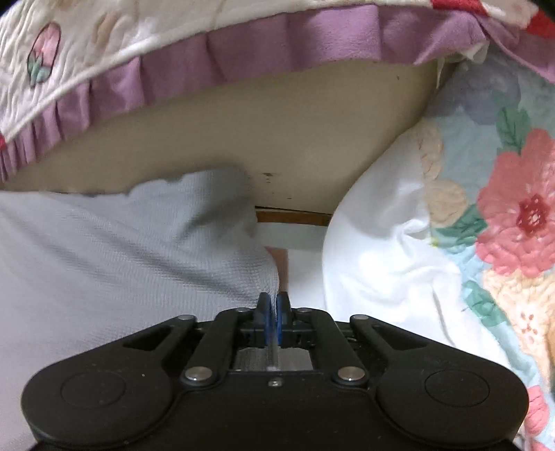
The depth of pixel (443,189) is 19 cm.
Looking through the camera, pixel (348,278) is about 19 cm away.
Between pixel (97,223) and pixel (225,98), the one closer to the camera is pixel (225,98).
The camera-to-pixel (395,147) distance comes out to 20 cm.
